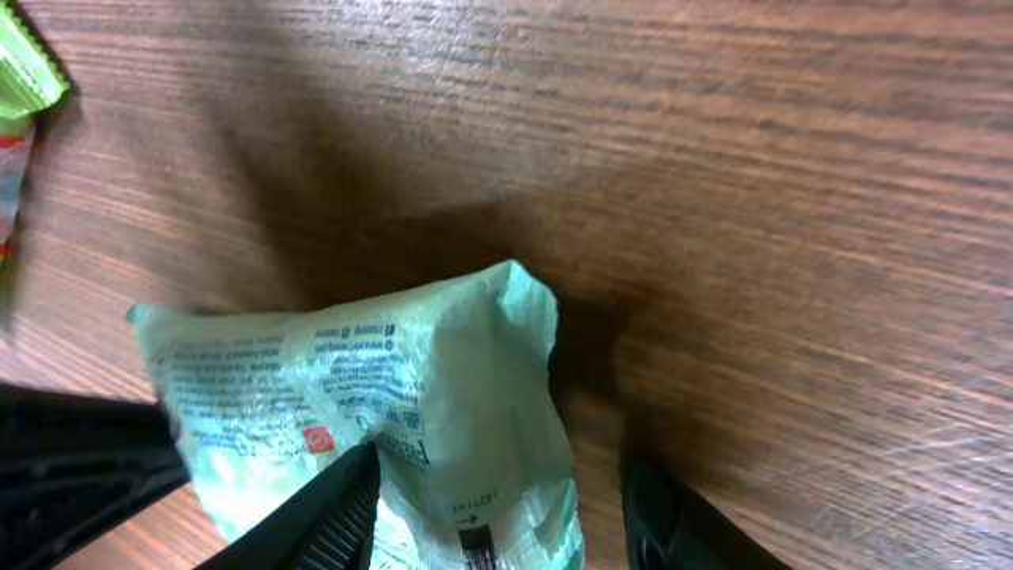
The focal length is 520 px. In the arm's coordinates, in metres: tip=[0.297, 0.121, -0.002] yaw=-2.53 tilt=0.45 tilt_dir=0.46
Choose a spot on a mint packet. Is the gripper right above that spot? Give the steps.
Mint packet: at (405, 369)
Spot straight below the gripper: (500, 472)
Offset right in the image ≈ -0.008 m
Offset up in the image ≈ 0.027 m
Image right, in the arm's axes = (cos(yaw), sin(yaw)) = (cos(-2.53), sin(-2.53)) = (-0.819, -0.574)
Image up, in the arm's axes = (-sin(yaw), cos(yaw)) = (0.574, -0.819)
Move = offset right · image right + offset up · image up = -0.008 · (-0.819, -0.574) + 0.027 · (0.574, -0.819) = (0.022, -0.018) m
New position = tip + move = (0.297, 0.121) + (0.022, -0.018) = (0.319, 0.103) m
Distance to move = √(0.022² + (-0.018)²) = 0.028 m
Lined up (within 0.02 m)? 0.028 ≥ 0.02, so no
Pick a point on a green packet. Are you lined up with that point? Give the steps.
Green packet: at (34, 81)
Spot straight below the gripper: (500, 472)
Offset right in the image ≈ -0.145 m
Offset up in the image ≈ 0.068 m
Image right, in the arm's axes = (cos(yaw), sin(yaw)) = (cos(-2.53), sin(-2.53)) = (-0.819, -0.574)
Image up, in the arm's axes = (-sin(yaw), cos(yaw)) = (0.574, -0.819)
Move = offset right · image right + offset up · image up = -0.145 · (-0.819, -0.574) + 0.068 · (0.574, -0.819) = (0.158, 0.028) m
New position = tip + move = (0.297, 0.121) + (0.158, 0.028) = (0.455, 0.149) m
Distance to move = √(0.158² + 0.028²) = 0.160 m
Lined up (within 0.02 m)? 0.160 ≥ 0.02, so no
